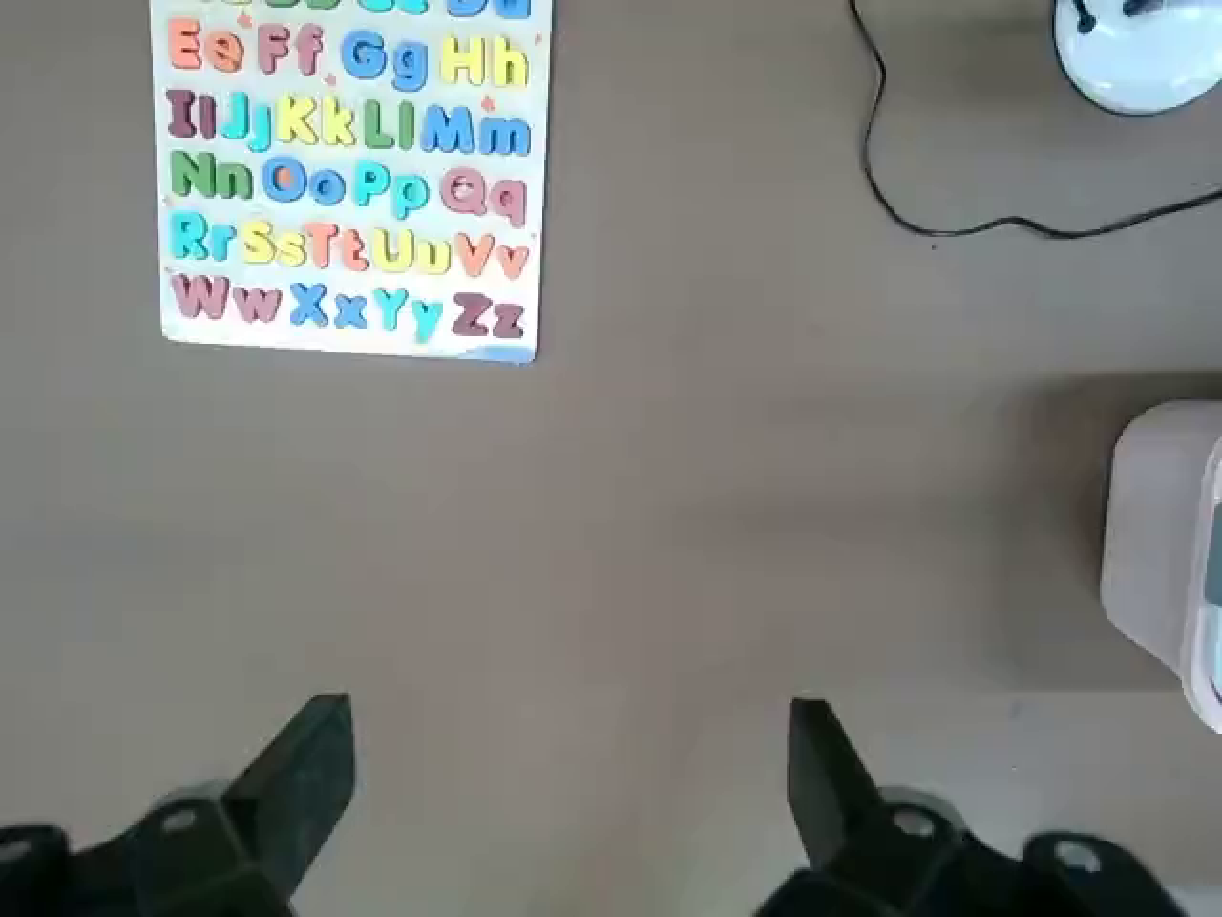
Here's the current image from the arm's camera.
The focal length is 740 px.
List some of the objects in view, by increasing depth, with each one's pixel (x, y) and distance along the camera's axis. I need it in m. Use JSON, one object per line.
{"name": "white plastic container", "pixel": [1161, 566], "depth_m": 0.509}
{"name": "white round device", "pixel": [1123, 56], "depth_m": 0.529}
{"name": "colorful alphabet board", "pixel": [365, 176], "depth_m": 0.565}

